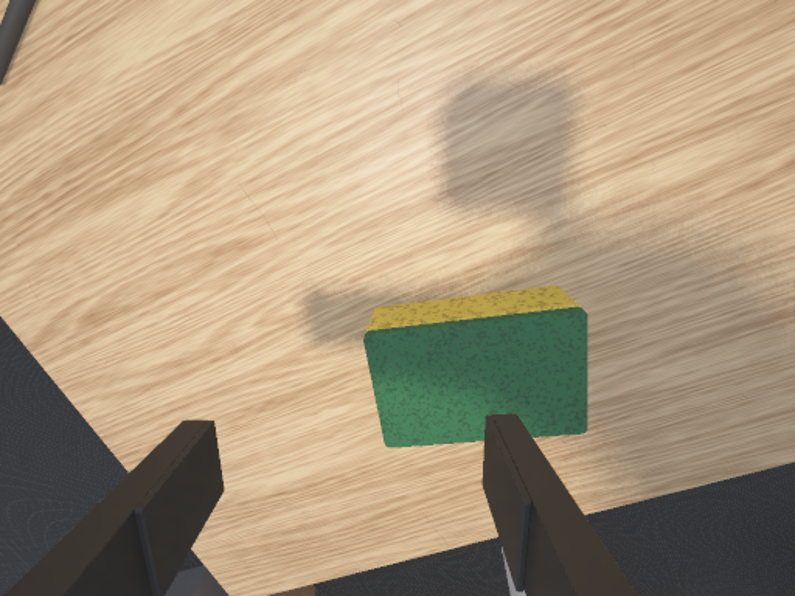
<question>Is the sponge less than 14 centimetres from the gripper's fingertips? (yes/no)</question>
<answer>yes</answer>
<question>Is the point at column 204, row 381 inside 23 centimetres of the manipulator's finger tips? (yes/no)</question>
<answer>yes</answer>
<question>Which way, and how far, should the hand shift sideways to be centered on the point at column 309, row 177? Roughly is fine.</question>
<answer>3 centimetres to the left</answer>
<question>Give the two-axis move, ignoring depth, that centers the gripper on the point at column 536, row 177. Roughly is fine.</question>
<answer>7 centimetres to the right; 7 centimetres up</answer>
